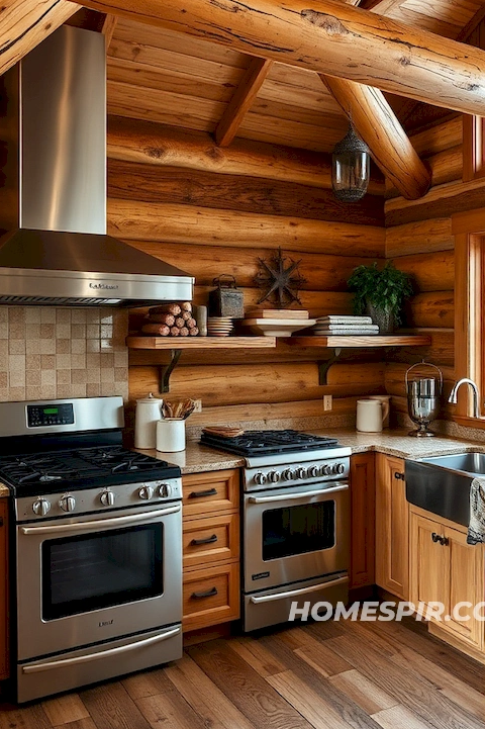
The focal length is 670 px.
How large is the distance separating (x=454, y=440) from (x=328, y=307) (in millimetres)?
1169

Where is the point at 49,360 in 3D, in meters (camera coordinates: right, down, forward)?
(-1.01, -0.02, 3.50)

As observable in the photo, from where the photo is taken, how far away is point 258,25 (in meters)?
2.13

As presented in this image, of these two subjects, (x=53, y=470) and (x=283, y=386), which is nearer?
(x=53, y=470)

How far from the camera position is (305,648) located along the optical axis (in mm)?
3305

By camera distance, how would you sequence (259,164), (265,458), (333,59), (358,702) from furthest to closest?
(259,164), (265,458), (358,702), (333,59)

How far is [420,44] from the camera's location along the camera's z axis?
96.6 inches

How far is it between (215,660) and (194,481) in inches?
34.0

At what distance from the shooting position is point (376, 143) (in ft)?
13.0

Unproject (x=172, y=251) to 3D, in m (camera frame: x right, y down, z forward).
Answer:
(-0.40, -0.65, 3.87)

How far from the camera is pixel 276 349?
4.25 m

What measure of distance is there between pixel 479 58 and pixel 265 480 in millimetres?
2082

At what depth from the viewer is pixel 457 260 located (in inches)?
158

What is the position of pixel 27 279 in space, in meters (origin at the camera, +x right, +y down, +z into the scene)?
(-0.88, -0.35, 2.74)

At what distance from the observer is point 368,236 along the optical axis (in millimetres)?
4572

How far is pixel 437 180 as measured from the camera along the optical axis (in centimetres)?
418

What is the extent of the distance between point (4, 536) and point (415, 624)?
2175mm

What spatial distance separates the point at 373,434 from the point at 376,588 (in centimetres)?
93

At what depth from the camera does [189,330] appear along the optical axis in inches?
143

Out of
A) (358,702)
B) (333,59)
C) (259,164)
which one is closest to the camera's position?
(333,59)

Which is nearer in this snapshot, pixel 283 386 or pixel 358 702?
pixel 358 702

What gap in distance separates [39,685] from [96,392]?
4.83ft

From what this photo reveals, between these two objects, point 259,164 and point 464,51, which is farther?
point 259,164
